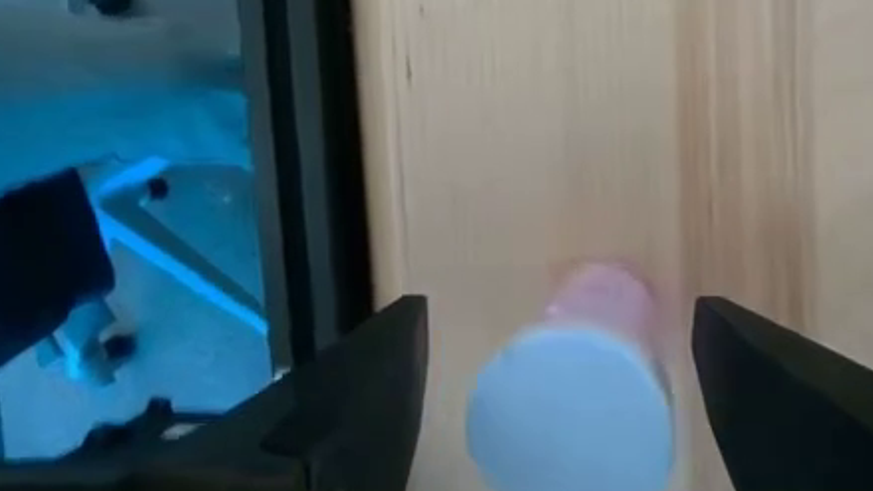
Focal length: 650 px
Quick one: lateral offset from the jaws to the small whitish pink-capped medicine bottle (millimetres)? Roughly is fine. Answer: left: 4 millimeters
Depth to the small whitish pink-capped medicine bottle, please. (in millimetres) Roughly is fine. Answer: 83 millimeters
